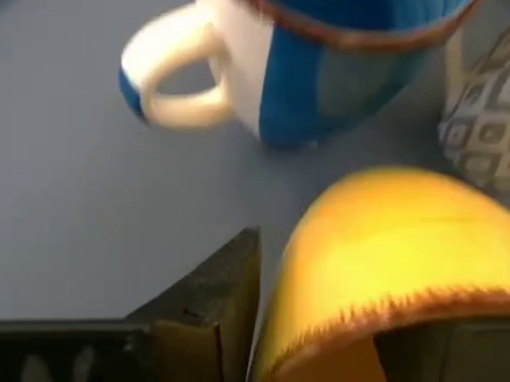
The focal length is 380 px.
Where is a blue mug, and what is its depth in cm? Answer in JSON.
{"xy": [315, 35], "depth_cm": 9.0}
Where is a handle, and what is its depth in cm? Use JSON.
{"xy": [176, 41], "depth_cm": 10.7}
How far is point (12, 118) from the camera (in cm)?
17.7
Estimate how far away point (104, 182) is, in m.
0.174
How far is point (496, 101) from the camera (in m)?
0.151
